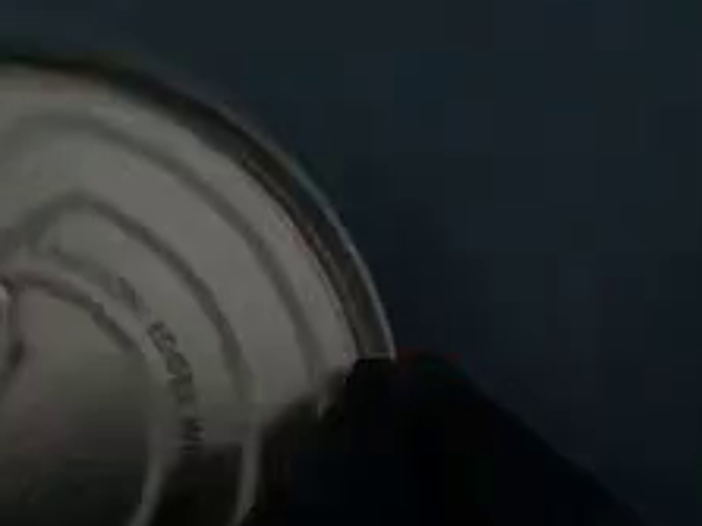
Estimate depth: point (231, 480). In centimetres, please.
approximately 11.3 centimetres
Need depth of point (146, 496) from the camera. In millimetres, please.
approximately 112 millimetres
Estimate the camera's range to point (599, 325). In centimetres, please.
approximately 12.0 centimetres
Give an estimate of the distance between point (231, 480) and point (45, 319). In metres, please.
approximately 0.027 metres
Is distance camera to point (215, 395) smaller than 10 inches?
yes
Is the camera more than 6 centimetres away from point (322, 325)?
yes
